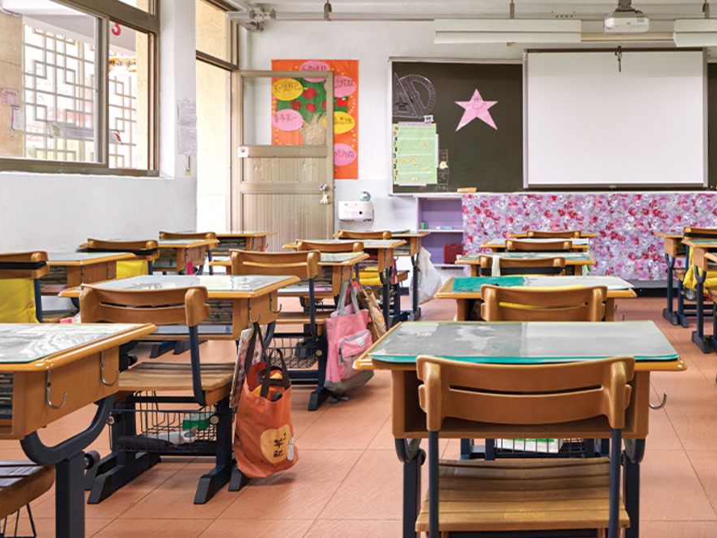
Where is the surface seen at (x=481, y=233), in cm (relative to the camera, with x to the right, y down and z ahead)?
(133, -38, 871)

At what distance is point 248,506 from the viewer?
2781 millimetres

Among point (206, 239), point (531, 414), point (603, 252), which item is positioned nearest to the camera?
point (531, 414)

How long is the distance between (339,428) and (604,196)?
5.70 m

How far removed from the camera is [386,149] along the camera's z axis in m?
9.14

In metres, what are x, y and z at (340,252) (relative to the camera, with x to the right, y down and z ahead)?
(-0.09, -0.10, 4.91)

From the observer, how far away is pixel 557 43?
26.5ft

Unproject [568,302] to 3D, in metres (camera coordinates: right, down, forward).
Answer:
(0.69, 0.11, 2.60)

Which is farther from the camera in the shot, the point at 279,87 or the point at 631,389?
the point at 279,87

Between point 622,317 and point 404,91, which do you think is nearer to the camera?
point 622,317

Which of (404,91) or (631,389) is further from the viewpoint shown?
(404,91)

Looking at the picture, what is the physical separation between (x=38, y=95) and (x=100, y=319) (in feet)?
11.3

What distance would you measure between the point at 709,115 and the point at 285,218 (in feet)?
15.6

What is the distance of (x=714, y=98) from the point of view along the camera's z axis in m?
8.41

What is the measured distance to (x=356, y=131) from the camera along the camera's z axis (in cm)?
920

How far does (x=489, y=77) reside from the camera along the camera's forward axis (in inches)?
349

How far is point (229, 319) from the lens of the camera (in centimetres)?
318

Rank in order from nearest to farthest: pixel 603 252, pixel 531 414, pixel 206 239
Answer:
1. pixel 531 414
2. pixel 206 239
3. pixel 603 252

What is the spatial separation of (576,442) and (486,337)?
1001mm

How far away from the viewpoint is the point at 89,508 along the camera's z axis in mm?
2864

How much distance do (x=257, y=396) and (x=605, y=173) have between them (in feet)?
22.1

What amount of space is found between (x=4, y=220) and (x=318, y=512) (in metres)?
3.37

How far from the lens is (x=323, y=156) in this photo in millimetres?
8951
